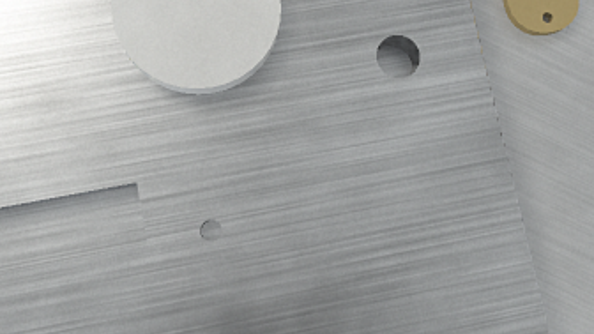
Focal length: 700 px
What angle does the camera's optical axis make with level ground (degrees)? 81°.
